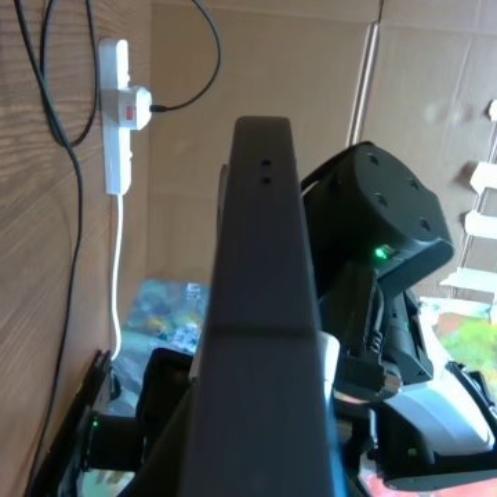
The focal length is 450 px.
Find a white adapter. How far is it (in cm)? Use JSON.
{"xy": [127, 101], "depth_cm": 56.5}
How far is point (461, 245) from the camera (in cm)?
103.3
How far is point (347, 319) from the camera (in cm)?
14.5
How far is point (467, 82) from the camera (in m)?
0.901
